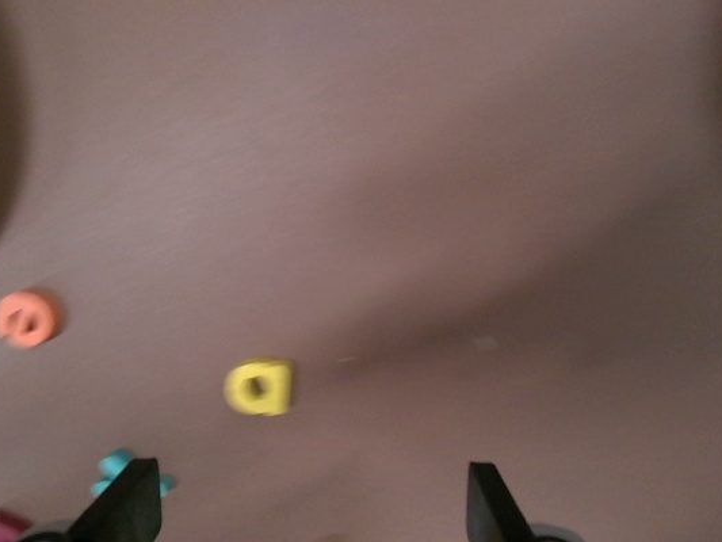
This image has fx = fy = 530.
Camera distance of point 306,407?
24.0 cm

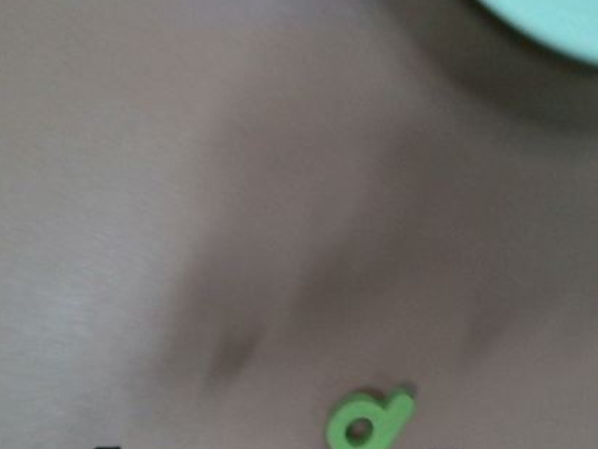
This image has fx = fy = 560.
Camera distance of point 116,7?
19.3 cm

